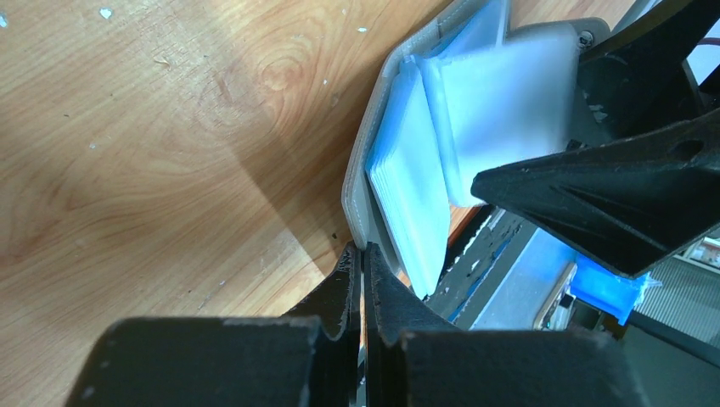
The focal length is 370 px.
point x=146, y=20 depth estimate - 3 in
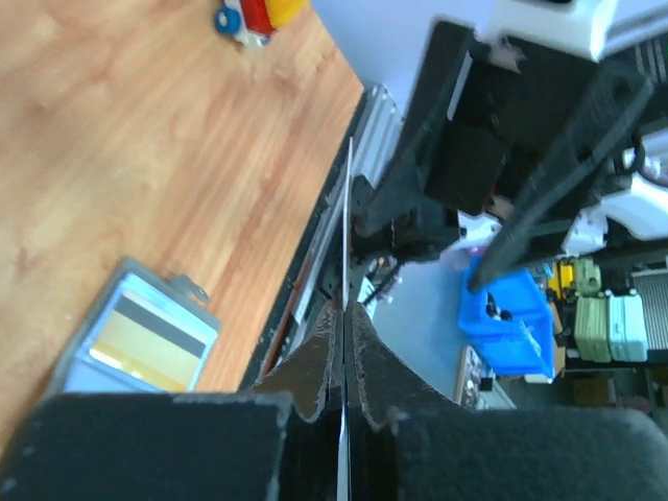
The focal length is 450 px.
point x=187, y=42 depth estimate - 17 in
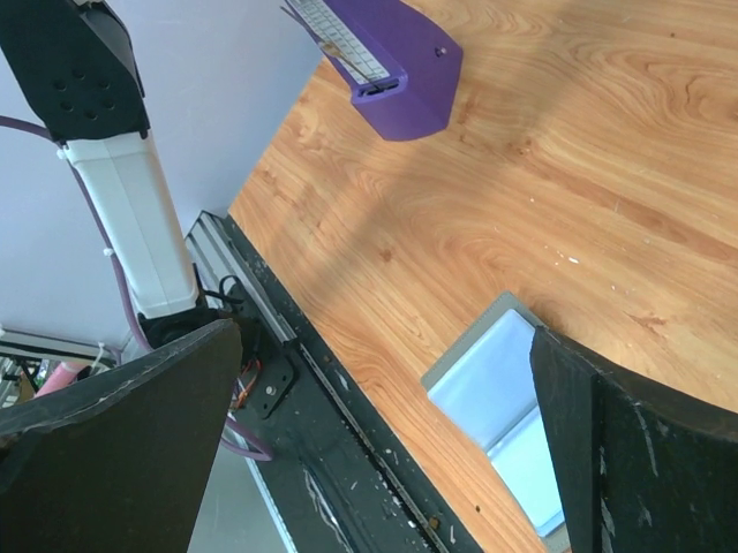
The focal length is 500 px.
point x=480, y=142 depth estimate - 19 in
